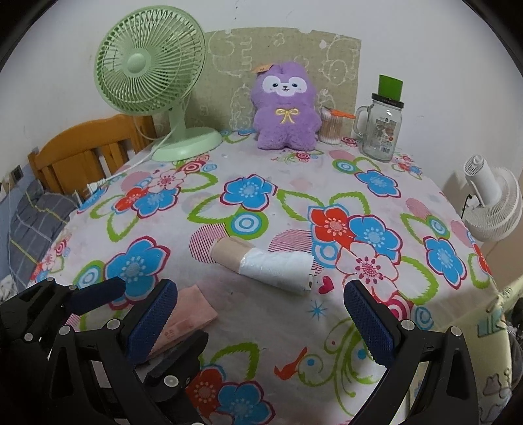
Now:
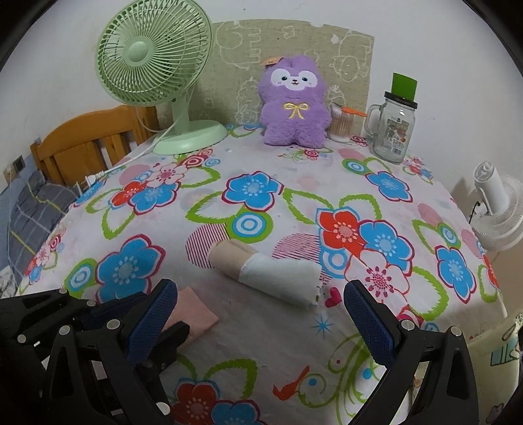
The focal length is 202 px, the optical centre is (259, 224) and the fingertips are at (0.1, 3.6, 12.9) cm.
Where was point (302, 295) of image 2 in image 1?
[297, 283]
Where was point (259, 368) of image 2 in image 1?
[261, 351]
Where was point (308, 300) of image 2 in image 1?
[302, 287]
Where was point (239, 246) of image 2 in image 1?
[238, 243]
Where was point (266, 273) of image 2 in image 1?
[263, 265]
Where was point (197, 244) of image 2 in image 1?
[199, 242]
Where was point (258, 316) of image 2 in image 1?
[258, 304]
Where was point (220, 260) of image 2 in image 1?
[221, 255]
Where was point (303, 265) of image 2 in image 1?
[297, 257]
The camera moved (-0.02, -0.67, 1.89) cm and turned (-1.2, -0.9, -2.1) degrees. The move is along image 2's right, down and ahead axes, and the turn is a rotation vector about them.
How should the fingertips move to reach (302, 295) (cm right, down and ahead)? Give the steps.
Match in image 1: (297, 283)
Lens distortion: too large to triangulate
Depth by eye ≈ 13.6 cm
Right of the camera ≈ 3.0 cm
Down from the camera ≈ 5.1 cm
Offset = (right, down, depth) − fingertips = (3.0, 5.1, 13.6) − (0.1, 3.6, 12.9) = (2.9, 1.5, 0.7) cm
Would the fingertips close on that exact spot? maybe
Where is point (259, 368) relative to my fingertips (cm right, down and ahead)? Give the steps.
Match in image 1: (261, 351)
Lens distortion: too large to triangulate
Depth by eye ≈ 11.2 cm
Right of the camera ≈ 0.0 cm
Down from the camera ≈ 9.9 cm
Offset = (right, down, depth) − fingertips = (0.0, 9.9, 11.2) − (0.1, 3.6, 12.9) = (-0.1, 6.3, -1.7) cm
Would the fingertips close on that exact spot? no
